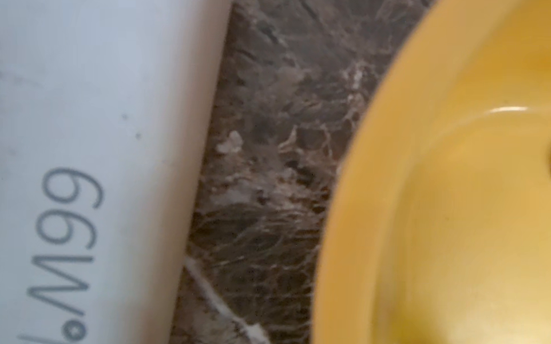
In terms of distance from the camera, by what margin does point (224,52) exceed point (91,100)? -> Roughly 0.024 metres
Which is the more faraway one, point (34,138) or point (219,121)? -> Point (219,121)
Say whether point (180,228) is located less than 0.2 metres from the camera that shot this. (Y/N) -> Y
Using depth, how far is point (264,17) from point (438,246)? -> Roughly 0.070 metres
